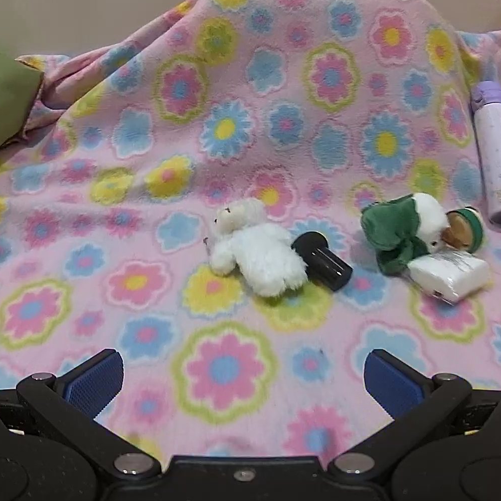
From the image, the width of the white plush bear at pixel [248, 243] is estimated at 7.3 centimeters.
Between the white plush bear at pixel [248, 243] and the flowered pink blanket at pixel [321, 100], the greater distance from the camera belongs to the flowered pink blanket.
